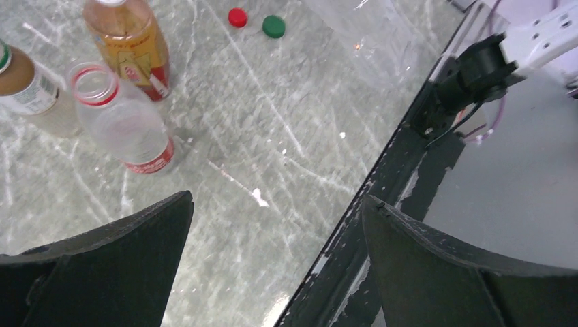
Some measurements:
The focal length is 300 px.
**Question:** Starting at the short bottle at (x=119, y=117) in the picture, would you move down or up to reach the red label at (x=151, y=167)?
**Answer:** down

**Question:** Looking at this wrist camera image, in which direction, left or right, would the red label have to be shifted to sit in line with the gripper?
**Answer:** right

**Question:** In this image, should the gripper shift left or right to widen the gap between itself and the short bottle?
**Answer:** right

